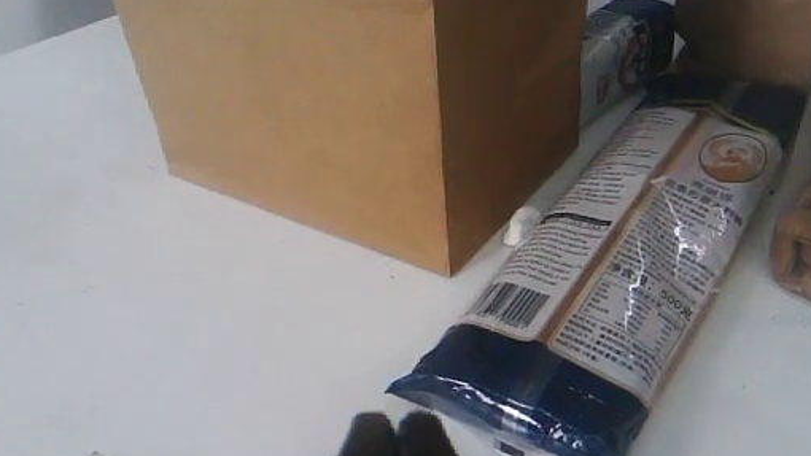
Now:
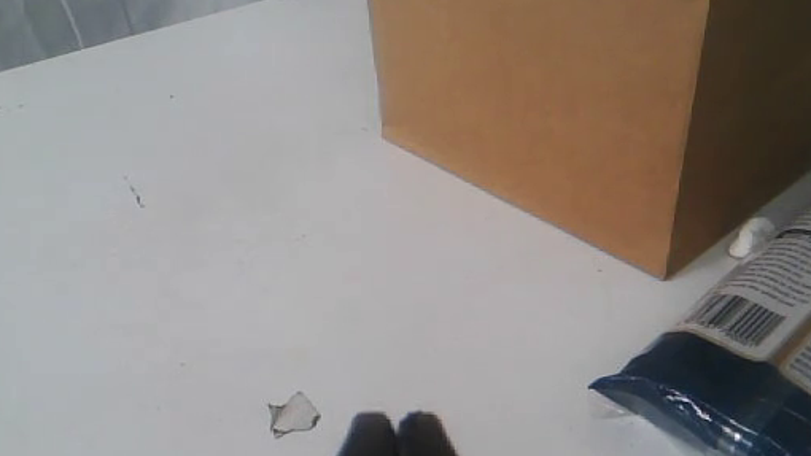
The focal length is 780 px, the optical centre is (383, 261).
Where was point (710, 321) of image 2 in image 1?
[485, 310]
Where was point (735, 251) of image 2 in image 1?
[508, 241]
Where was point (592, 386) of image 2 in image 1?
[388, 391]
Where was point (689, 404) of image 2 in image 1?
[473, 391]
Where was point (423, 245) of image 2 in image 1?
[220, 277]
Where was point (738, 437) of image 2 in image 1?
[517, 414]
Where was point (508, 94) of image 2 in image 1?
[278, 118]
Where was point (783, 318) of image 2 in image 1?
[547, 297]
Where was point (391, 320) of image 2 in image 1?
[191, 359]
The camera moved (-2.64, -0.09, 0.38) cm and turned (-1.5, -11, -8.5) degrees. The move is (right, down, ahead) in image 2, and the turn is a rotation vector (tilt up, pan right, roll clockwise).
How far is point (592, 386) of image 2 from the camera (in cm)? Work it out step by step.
Match in image 1: (388, 391)
Lens distortion: small
With the camera's turn undone = (388, 391) rotated by (1.5, 11, 8.5) degrees = (521, 383)
Parallax in x = 521 - 592 = -71 px
Pixels from centre = 521 - 383 = 138 px
Depth = (focal length × move right - pixels from centre × move ahead) / parallax = (780 × (-2.64) - 138 × 0.38) / (-71) = (-2059.2 - 52.44) / (-71) = -2111.64 / (-71) = 29.7 cm
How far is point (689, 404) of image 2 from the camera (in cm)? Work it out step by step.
Match in image 1: (473, 391)
Lens distortion: small
With the camera's turn undone = (473, 391) rotated by (1.5, 11, 8.5) degrees = (609, 398)
Parallax in x = 609 - 689 = -80 px
Pixels from centre = 609 - 383 = 226 px
Depth = (focal length × move right - pixels from centre × move ahead) / parallax = (780 × (-2.64) - 226 × 0.38) / (-80) = (-2059.2 - 85.88) / (-80) = -2145.08 / (-80) = 26.8 cm
